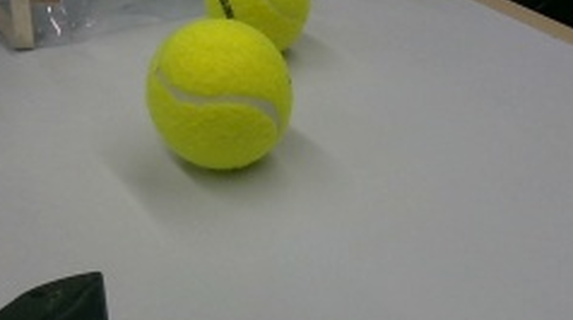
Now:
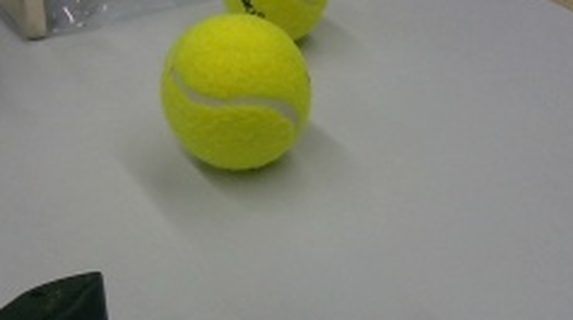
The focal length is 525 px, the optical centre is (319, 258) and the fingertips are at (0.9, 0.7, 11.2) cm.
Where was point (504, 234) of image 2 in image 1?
[486, 235]
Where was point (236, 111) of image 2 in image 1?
[220, 108]
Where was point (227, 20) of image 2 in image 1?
[211, 24]
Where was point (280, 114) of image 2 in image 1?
[262, 112]
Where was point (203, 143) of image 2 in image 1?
[187, 141]
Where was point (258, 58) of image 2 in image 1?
[241, 58]
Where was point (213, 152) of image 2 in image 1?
[196, 151]
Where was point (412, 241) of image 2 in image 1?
[394, 239]
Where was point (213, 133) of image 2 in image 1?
[197, 131]
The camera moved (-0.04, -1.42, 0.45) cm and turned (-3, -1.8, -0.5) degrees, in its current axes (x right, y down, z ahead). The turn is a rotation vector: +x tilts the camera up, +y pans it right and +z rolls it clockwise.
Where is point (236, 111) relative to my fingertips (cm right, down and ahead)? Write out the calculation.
Match in image 1: (220, 108)
Lens distortion: small
Without the rotation = (220, 108) rotated by (3, 1.8, 0.5) degrees = (237, 78)
Disparity in y = 78 - 111 = -33 px
Pixels from centre = 78 - 258 = -180 px
Depth = (focal length · move down - pixels from centre · move ahead) / disparity = (525 · (-1.42) - (-180) · 0.45) / (-33) = (-745.5 - (-81)) / (-33) = -664.5 / (-33) = 20.1 cm
Right of the camera = (x - centre x) · depth / focal length = (236 - 319) · 20.1 / 525 = -3.2 cm
Down from the camera = (y - centre y) · depth / focal length = (111 - 258) · 20.1 / 525 = -5.6 cm
Offset = (right, down, depth) - fingertips = (-3.2, -5.6, 20.1) - (0.9, 0.7, 11.2) = (-4.1, -6.3, 8.9) cm
Would the fingertips close on that exact spot? no
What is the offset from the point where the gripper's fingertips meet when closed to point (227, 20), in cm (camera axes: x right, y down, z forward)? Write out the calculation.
Match in image 1: (211, 24)
Lens distortion: small
Without the rotation = (211, 24) rotated by (3, 1.8, 0.5) degrees = (228, -9)
Disparity in y = -9 - 20 = -29 px
Pixels from centre = -9 - 258 = -267 px
Depth = (focal length · move down - pixels from centre · move ahead) / disparity = (525 · (-1.42) - (-267) · 0.45) / (-29) = (-745.5 - (-120.15)) / (-29) = -625.35 / (-29) = 21.6 cm
Right of the camera = (x - centre x) · depth / focal length = (227 - 319) · 21.6 / 525 = -3.8 cm
Down from the camera = (y - centre y) · depth / focal length = (20 - 258) · 21.6 / 525 = -9.8 cm
Offset = (right, down, depth) - fingertips = (-3.8, -9.8, 21.6) - (0.9, 0.7, 11.2) = (-4.7, -10.5, 10.4) cm
Would the fingertips close on that exact spot? no
